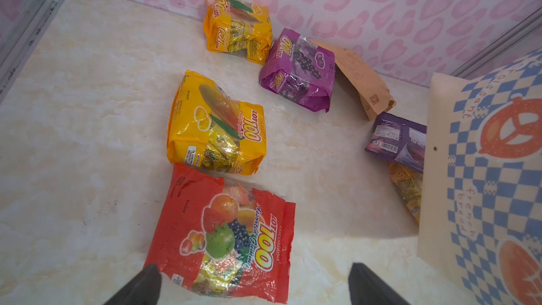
> If the photo were rotated 180 degrees, which side of the small purple packet seen at column 298, row 71 would the yellow packet seen at column 216, row 127 be on, left or right?
Right.
> To make the small purple packet seen at column 298, row 71 bump the yellow packet seen at column 216, row 127 by a sideways shove, should the shove go rightward or leftward, as the camera sees it?
Leftward.
> In the OpenGL convention, where the camera looks down the negative z axis, which object has a z value nearer to zero, the red snack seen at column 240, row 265 or the small purple packet seen at column 298, row 71?
The red snack.
> Comparing closeness to the camera, which of these claims is accurate: the red snack is nearer or the small purple packet seen at column 298, row 71 is nearer?
The red snack is nearer.
